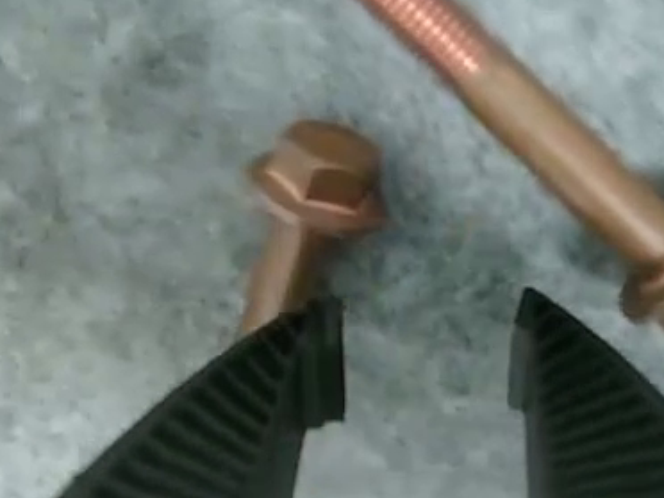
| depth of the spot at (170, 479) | 9.3 centimetres |
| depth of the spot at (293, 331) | 12.1 centimetres |
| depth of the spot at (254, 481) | 9.7 centimetres |
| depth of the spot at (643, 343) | 15.9 centimetres |
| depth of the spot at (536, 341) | 11.0 centimetres |
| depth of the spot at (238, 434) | 10.1 centimetres |
